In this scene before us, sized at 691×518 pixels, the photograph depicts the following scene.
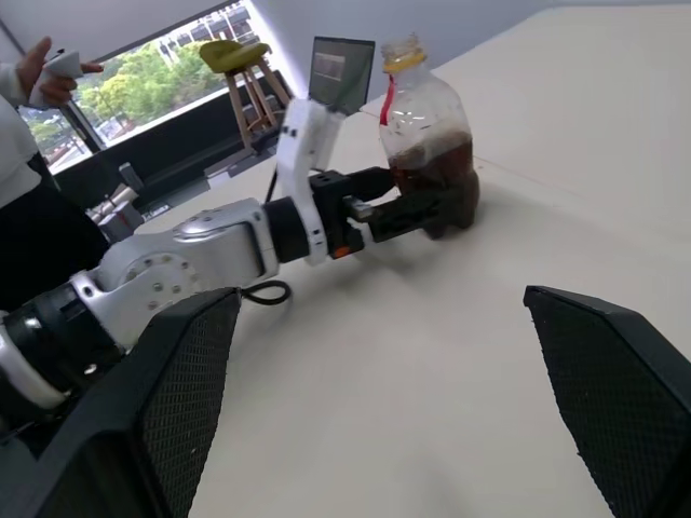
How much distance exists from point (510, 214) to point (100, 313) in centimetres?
30.9

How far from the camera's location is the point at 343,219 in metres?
0.319

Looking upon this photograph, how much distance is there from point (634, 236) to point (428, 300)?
0.146 meters

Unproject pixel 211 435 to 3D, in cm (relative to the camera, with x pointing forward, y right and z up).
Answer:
(8.1, -2.5, -3.4)

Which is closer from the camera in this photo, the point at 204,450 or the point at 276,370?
the point at 204,450

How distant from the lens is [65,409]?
26.7 cm

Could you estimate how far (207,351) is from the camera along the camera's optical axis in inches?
3.17

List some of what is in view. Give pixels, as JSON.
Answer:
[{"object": "person", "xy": [34, 162]}]

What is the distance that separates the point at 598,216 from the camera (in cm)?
31.5

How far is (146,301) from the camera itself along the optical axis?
0.863ft

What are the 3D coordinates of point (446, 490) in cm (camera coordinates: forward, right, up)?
(20.8, 5.3, -11.4)

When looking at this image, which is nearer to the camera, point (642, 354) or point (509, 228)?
point (642, 354)

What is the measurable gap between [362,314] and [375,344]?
33mm

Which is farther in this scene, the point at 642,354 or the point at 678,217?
the point at 678,217

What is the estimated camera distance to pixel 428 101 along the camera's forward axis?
0.304 metres

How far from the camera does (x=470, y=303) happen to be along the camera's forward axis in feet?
0.967

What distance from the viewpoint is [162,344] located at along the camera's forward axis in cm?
6.9

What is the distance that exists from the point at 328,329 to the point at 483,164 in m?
0.233
